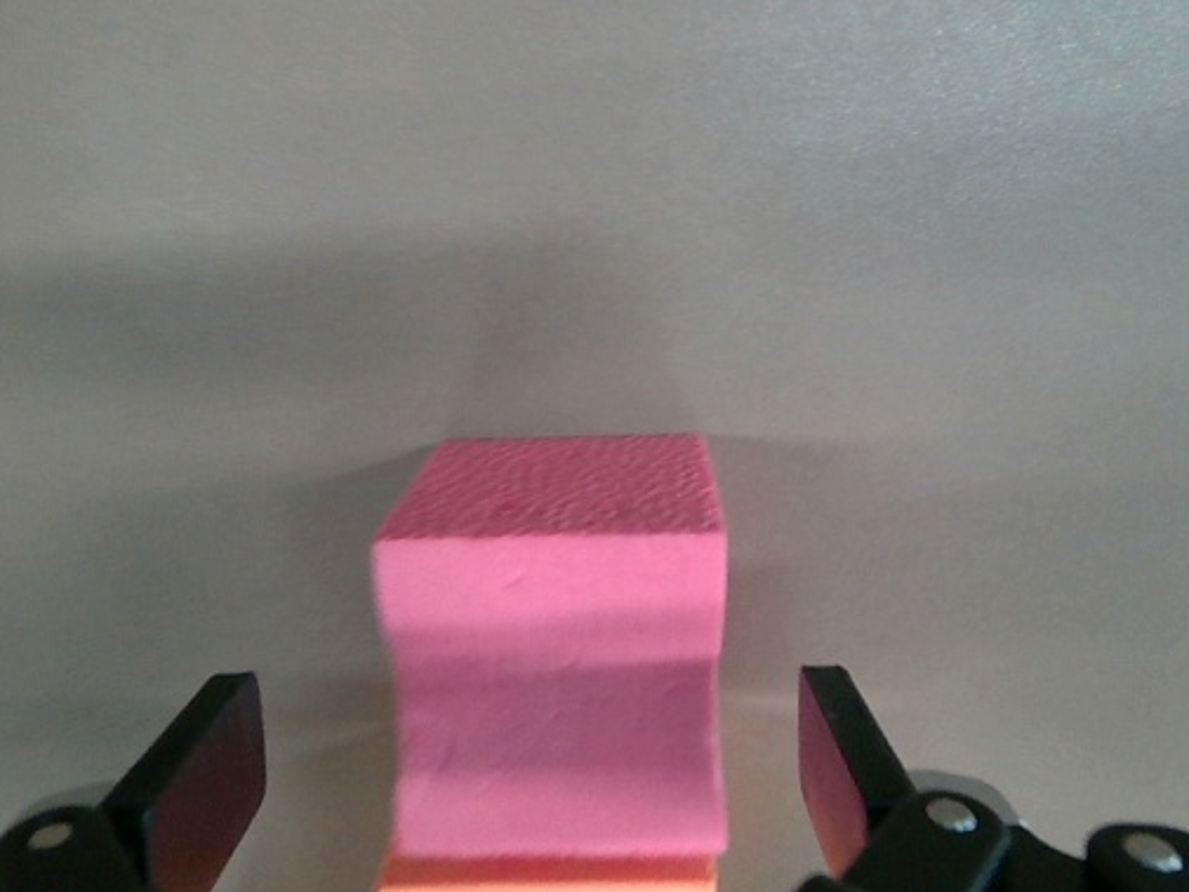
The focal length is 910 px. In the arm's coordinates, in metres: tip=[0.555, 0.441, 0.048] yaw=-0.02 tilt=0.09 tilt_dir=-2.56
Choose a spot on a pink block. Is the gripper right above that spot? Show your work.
Pink block: pixel (552, 634)
Where the gripper would land: (532, 685)
Offset right in the image: about 0.005 m
Offset up in the image: about 0.015 m
Image right, in the arm's axes = (cos(yaw), sin(yaw)) = (cos(-0.02), sin(-0.02)) = (1.000, -0.020)
Image up, in the arm's axes = (-sin(yaw), cos(yaw)) = (0.020, 1.000)
Move = offset right * image right + offset up * image up = 0.005 * (1.000, -0.020) + 0.015 * (0.020, 1.000) = (0.005, 0.015) m
New position = tip + move = (0.555, 0.441) + (0.005, 0.015) = (0.560, 0.456) m
Distance to move = sqrt(0.005^2 + 0.015^2) = 0.016 m
Lined up (within 0.02 m)? 0.016 < 0.02, so yes
